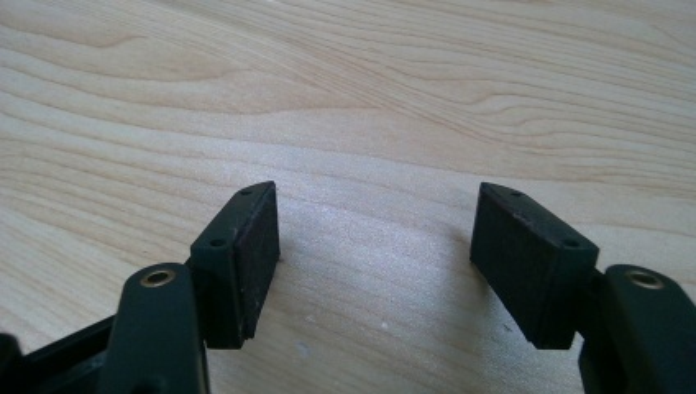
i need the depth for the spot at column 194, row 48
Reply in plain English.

Roughly 6.0 in from the viewpoint.

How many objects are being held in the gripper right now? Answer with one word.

Zero

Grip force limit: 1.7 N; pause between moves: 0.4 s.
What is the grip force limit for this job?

The grip force limit is 1.7 N.

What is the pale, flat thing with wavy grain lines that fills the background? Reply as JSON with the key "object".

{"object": "wood-grain surface"}

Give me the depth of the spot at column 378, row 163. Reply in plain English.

Estimated at 4.9 in.

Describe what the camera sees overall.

Two black gripper fingers reach in from the bottom corners, held apart with nothing between them. Behind them is a pale surface with a wood-grain pattern. A soft patch of light shines on the surface near the middle.

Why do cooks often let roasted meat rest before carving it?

Resting helps the meat keep more of its juices when it is cut.

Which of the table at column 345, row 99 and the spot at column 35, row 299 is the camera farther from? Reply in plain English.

The more distant is the table at column 345, row 99.

